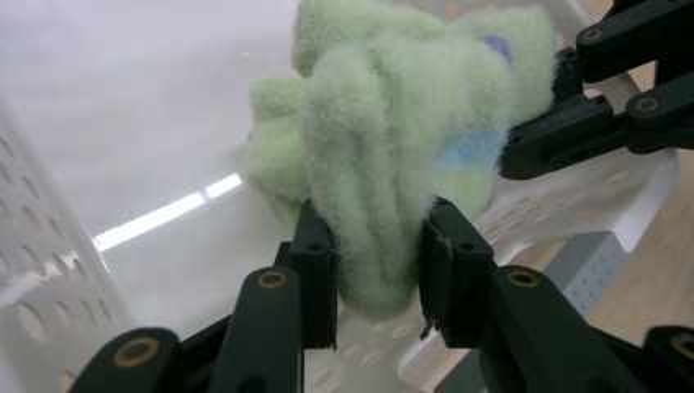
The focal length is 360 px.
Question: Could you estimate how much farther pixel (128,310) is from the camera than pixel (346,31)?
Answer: 4.2 cm

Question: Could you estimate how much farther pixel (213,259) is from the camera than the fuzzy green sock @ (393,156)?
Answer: 6.6 cm

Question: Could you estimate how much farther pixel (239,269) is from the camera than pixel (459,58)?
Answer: 6.4 cm

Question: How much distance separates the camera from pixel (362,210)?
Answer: 8.4 cm

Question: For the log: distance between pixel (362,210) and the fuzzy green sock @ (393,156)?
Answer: 1.5 cm

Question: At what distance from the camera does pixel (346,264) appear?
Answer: 8.6 cm

